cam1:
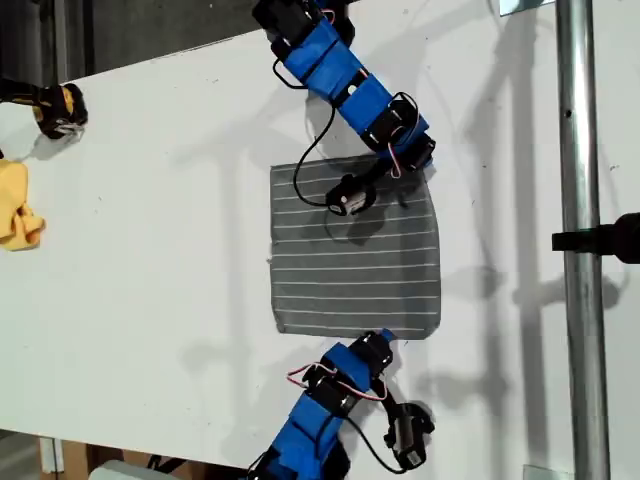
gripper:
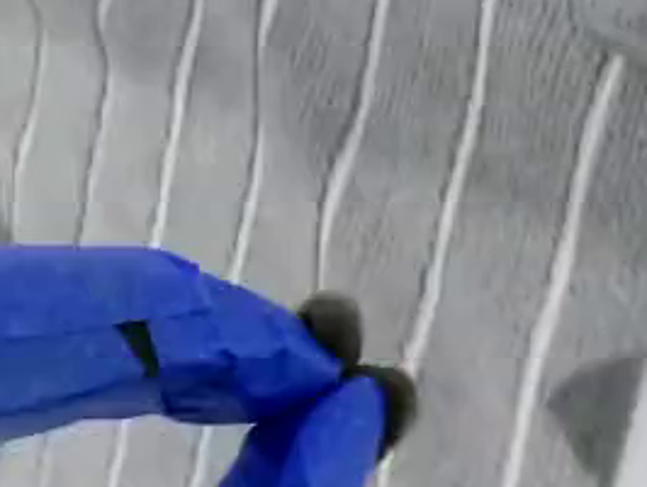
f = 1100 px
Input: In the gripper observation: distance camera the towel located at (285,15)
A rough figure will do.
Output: 202 millimeters from the camera.
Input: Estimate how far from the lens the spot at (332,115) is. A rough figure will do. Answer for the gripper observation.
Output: The camera is 197 millimeters from the spot at (332,115).
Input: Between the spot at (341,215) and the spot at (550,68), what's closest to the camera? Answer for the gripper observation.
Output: The spot at (550,68), I think.
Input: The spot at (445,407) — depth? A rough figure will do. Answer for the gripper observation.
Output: Roughly 184 millimeters.
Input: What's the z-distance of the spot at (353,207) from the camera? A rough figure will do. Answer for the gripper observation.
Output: Roughly 195 millimeters from the viewpoint.
